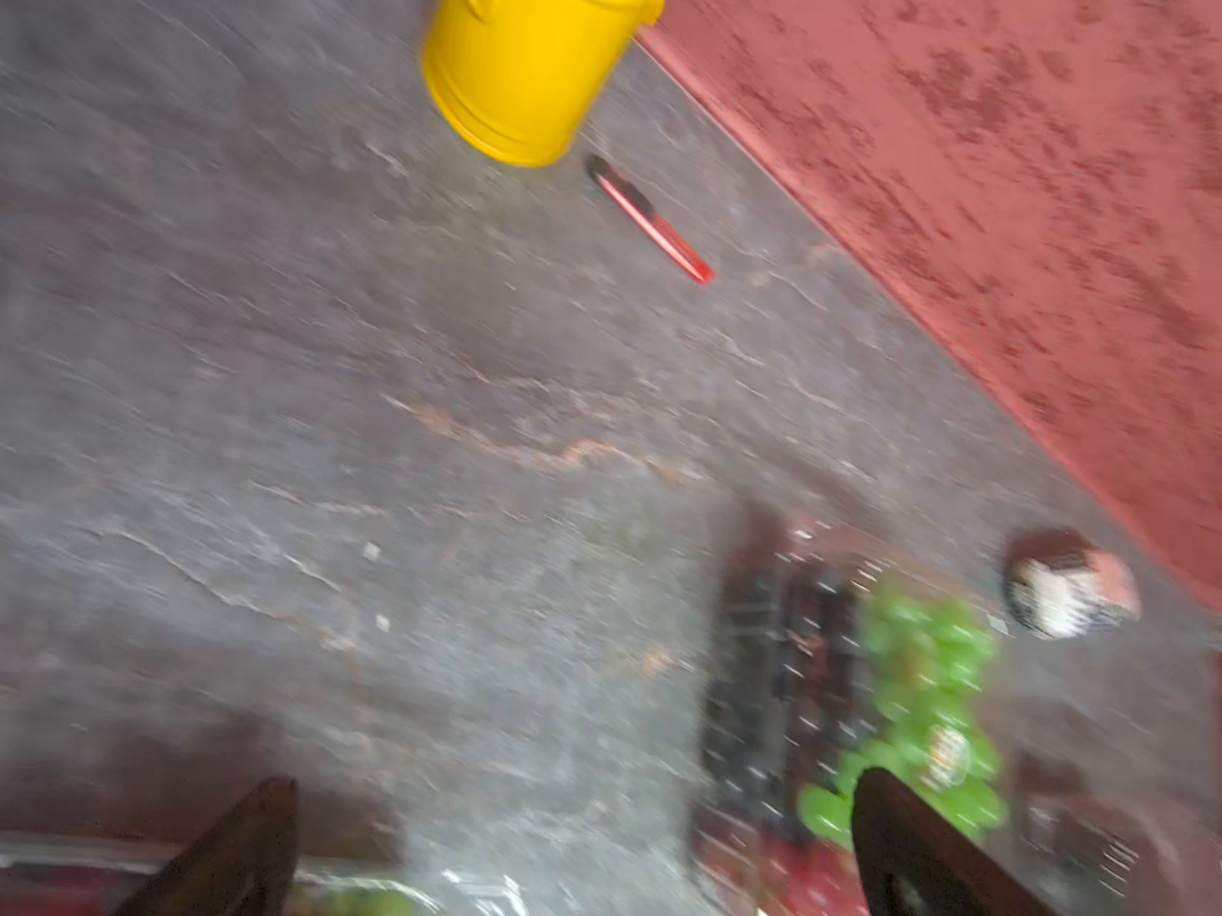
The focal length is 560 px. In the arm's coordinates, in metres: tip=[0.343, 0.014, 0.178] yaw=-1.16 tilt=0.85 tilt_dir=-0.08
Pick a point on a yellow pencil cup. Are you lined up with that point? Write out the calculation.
Yellow pencil cup: at (524, 49)
Spot straight below the gripper: (391, 704)
Offset right in the image ≈ 0.025 m
Offset up in the image ≈ 0.268 m
Image right, in the arm's axes = (cos(yaw), sin(yaw)) = (cos(-1.16), sin(-1.16)) = (0.399, -0.917)
Image up, in the arm's axes = (-sin(yaw), cos(yaw)) = (0.917, 0.399)
Move = offset right × image right + offset up × image up = 0.025 × (0.399, -0.917) + 0.268 × (0.917, 0.399) = (0.256, 0.084) m
Goal = tip + move = (0.343, 0.014) + (0.256, 0.084) = (0.599, 0.098) m
Length of the move = √(0.256² + 0.084²) = 0.269 m
Lined up (within 0.02 m)? 0.269 ≥ 0.02, so no
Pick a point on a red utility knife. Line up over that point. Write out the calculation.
Red utility knife: at (607, 178)
Spot straight below the gripper: (391, 704)
Offset right in the image ≈ 0.103 m
Offset up in the image ≈ 0.280 m
Image right, in the arm's axes = (cos(yaw), sin(yaw)) = (cos(-1.16), sin(-1.16)) = (0.399, -0.917)
Image up, in the arm's axes = (-sin(yaw), cos(yaw)) = (0.917, 0.399)
Move = offset right × image right + offset up × image up = 0.103 × (0.399, -0.917) + 0.280 × (0.917, 0.399) = (0.298, 0.017) m
Goal = tip + move = (0.343, 0.014) + (0.298, 0.017) = (0.641, 0.031) m
Length of the move = √(0.298² + 0.017²) = 0.298 m
Lined up already (within 0.02 m)? 0.298 ≥ 0.02, so no
